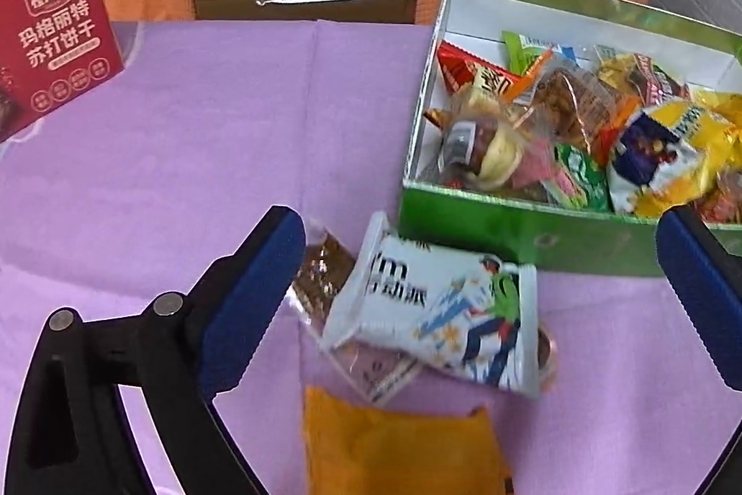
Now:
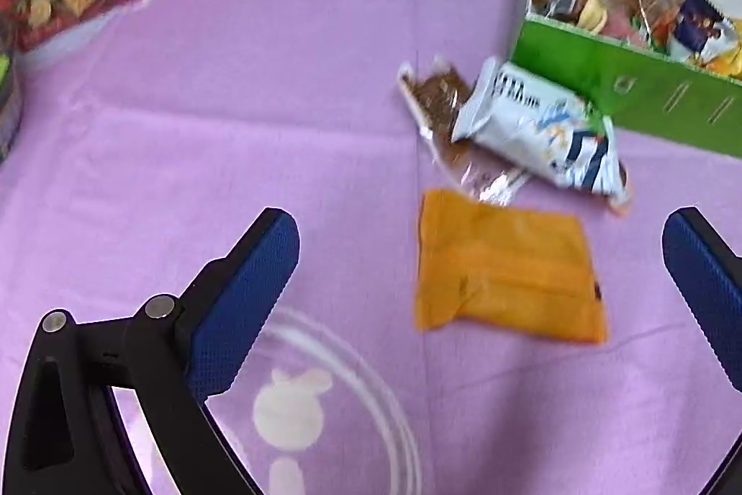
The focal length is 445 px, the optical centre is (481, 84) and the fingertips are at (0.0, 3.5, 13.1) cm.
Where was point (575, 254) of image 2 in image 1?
[475, 463]
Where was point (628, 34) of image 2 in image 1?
[551, 174]
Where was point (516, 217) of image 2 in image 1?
[405, 427]
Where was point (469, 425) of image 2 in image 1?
out of view
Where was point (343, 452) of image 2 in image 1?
out of view
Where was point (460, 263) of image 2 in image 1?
[341, 484]
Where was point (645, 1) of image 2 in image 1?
[583, 100]
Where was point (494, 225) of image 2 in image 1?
[379, 439]
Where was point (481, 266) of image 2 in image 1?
[363, 489]
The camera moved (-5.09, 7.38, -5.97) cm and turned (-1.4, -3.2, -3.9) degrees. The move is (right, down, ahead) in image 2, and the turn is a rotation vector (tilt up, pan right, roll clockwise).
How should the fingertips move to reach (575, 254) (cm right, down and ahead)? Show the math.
In image 1: (475, 463)
Lens distortion: too large to triangulate
Depth ~ 20.3 cm
Right of the camera ~ 4.6 cm
Down from the camera ~ 8.3 cm
Offset = (right, down, depth) - fingertips = (4.6, 8.3, 20.3) - (0.0, 3.5, 13.1) = (4.6, 4.8, 7.2) cm
Between the fingers? no
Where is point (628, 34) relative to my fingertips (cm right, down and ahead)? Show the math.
In image 1: (551, 174)
Lens distortion: small
Without the rotation = (551, 174) rotated by (1.4, 3.2, 3.9) degrees = (570, 169)
Disparity in y = 169 - 34 = 135 px
Pixels from centre = 169 - 84 = 85 px
Depth = (focal length * move down - pixels from centre * move ahead) / disparity = (445 * 7.38 - 85 * (-5.97)) / 135 = (3284.1 - (-507.45)) / 135 = 3791.55 / 135 = 28.1 cm
Right of the camera ~ 9.7 cm
Down from the camera ~ -3.3 cm
Offset = (right, down, depth) - fingertips = (9.7, -3.3, 28.1) - (0.0, 3.5, 13.1) = (9.7, -6.8, 15.0) cm
Between the fingers? no
